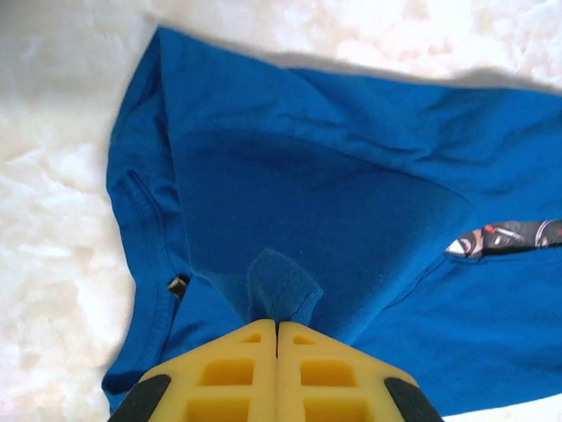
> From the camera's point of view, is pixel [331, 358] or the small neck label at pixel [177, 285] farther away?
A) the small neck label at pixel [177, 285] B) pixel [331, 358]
A
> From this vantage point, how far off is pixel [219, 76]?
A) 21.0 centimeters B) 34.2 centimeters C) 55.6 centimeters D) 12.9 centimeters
A
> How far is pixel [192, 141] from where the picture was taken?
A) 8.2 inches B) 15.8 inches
A
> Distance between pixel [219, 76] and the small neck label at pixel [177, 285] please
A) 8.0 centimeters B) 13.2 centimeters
B
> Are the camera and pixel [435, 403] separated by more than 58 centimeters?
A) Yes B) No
B
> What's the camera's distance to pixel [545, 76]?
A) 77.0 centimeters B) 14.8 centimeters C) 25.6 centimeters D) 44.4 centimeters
C
